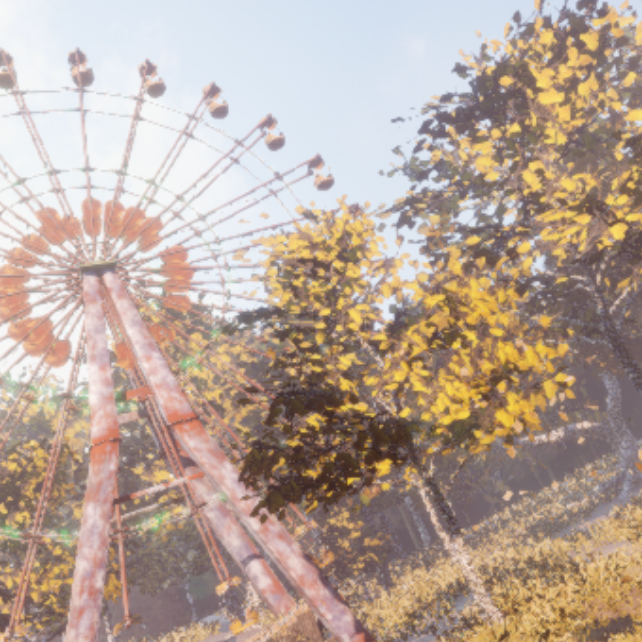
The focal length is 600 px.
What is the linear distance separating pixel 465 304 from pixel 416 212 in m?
21.6

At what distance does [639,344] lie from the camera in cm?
5220

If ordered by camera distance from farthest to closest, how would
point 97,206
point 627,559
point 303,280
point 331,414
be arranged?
point 97,206, point 627,559, point 303,280, point 331,414

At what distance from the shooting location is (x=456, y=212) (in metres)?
43.4

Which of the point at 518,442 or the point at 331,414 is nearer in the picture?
the point at 331,414

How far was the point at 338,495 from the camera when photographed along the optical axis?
80.6 feet

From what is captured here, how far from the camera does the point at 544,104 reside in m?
36.3

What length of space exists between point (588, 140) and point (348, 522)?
3623 centimetres

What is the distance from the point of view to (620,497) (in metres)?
61.4

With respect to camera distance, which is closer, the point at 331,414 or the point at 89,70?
the point at 331,414

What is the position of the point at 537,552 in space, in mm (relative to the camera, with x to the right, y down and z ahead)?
(15012, 16114, 42393)

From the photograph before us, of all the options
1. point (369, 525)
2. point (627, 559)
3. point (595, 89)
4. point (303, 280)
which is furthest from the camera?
point (369, 525)

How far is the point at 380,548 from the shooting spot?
174 ft

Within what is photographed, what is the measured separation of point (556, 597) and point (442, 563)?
4601 centimetres

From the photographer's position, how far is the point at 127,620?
101 ft

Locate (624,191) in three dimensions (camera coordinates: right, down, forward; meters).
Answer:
(15.30, -6.56, 30.79)

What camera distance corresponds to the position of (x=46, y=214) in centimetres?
4060

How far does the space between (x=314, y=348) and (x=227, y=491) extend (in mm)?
9205

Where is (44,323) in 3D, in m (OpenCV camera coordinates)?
(-17.09, 0.16, 36.99)

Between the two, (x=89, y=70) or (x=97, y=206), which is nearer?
(x=97, y=206)

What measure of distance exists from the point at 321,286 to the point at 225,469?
1356 cm

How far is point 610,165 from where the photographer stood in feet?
189

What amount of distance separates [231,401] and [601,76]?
48.5 m
